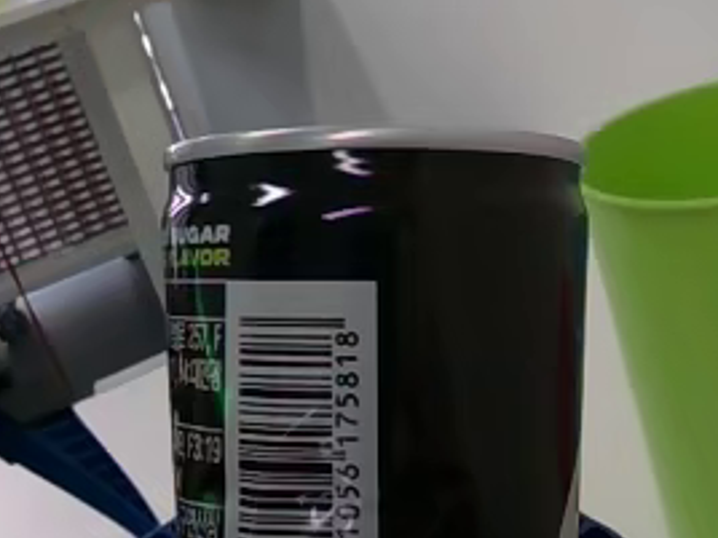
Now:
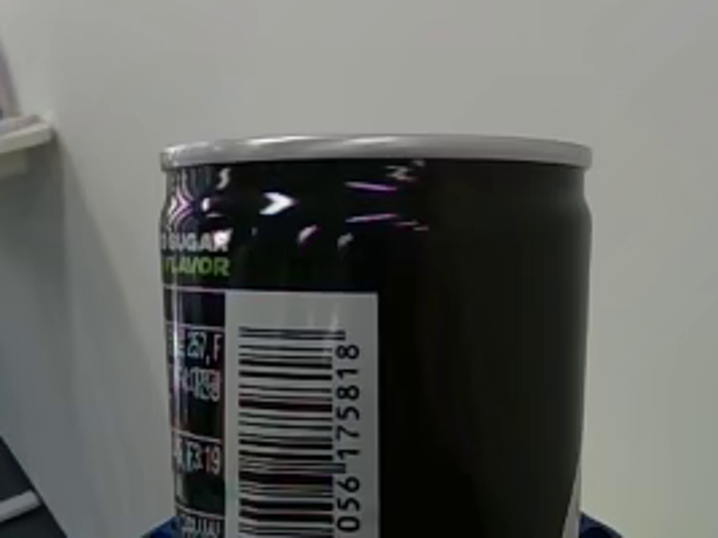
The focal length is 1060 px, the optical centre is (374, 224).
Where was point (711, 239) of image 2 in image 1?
out of view
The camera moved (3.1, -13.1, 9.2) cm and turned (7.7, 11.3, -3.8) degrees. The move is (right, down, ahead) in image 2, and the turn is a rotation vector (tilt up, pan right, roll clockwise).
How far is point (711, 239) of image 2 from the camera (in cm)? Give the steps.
Same point in image 1: out of view, so can't triangulate
Depth ~ 50.3 cm
